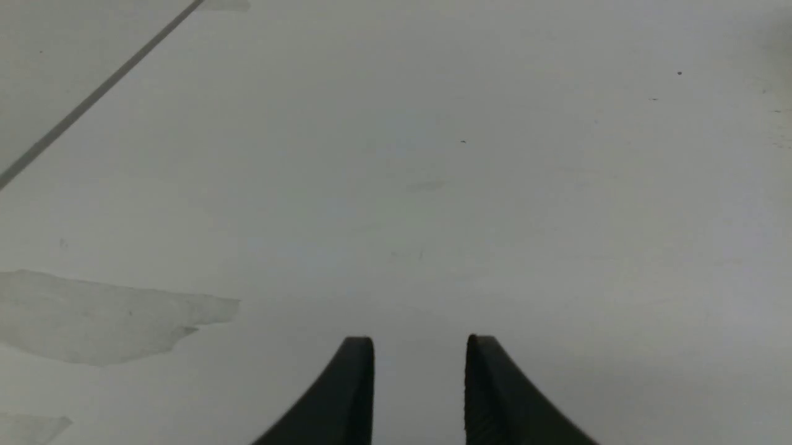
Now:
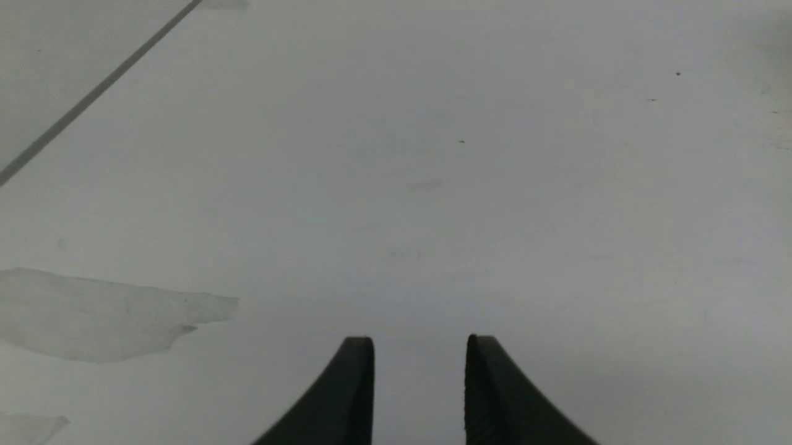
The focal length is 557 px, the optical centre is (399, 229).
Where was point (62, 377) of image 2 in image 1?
[63, 378]
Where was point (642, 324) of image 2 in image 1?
[641, 325]
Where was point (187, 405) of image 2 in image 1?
[188, 406]
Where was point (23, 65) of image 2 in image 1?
[25, 66]
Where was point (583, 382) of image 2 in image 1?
[582, 383]
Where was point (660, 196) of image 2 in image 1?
[660, 196]
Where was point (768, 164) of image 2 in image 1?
[768, 164]
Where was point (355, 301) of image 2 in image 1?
[355, 302]
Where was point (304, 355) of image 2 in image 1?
[304, 356]
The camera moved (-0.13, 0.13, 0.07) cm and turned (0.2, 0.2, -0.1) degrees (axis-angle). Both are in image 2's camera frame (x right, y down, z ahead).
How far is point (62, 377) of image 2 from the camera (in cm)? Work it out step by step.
In image 1: (63, 378)
Lens distortion: small
With the camera's turn undone = (63, 378) rotated by (-0.2, -0.2, 0.1) degrees = (60, 380)
Shift in y = 380 - 377 = 3 px, too small to triangulate
Depth by eye ≈ 24.2 cm
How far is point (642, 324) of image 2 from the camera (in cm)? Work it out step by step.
In image 1: (641, 325)
Lens distortion: small
With the camera's turn undone = (641, 325) rotated by (-0.2, -0.2, 0.1) degrees = (639, 327)
Shift in x = 639 - 642 = -3 px, too small to triangulate
Depth by eye ≈ 25.6 cm
